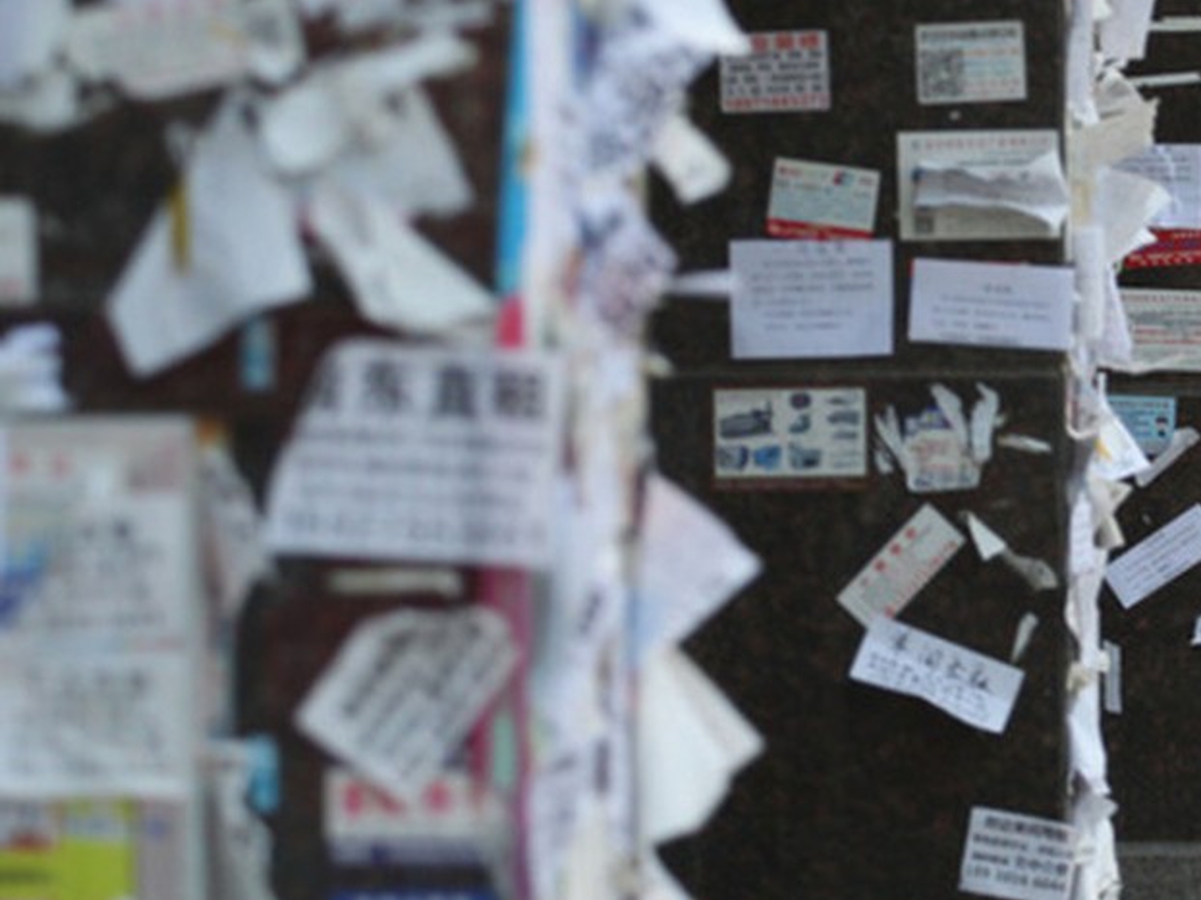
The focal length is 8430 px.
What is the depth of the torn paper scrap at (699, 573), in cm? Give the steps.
Endpoints: (654, 474), (654, 650)
Physical size: about 17.7 cm
Apparent size = 650 - 474 = 176 px
Distance from the camera = focal length * physical size / apparent size = 8430 * 17.7 / 176 = 847.8 cm
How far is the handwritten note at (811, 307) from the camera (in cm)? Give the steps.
Endpoints: (728, 300), (894, 300)
Physical size: about 29.4 cm
Apparent size = 894 - 728 = 166 px
Distance from the camera = focal length * physical size / apparent size = 8430 * 29.4 / 166 = 1493.0 cm
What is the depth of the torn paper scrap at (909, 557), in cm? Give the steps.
Endpoints: (949, 519), (853, 620)
Physical size: about 24.5 cm
Apparent size = sqrt((949 - 853)^2 + (620 - 519)^2) = 139 px
Distance from the camera = focal length * physical size / apparent size = 8430 * 24.5 / 139 = 1485.9 cm
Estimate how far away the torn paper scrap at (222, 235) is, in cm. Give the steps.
Endpoints: (107, 300), (298, 205)
Physical size: about 20.3 cm
Apparent size = sqrt((298 - 107)^2 + (300 - 205)^2) = 213 px
Distance from the camera = focal length * physical size / apparent size = 8430 * 20.3 / 213 = 803.4 cm
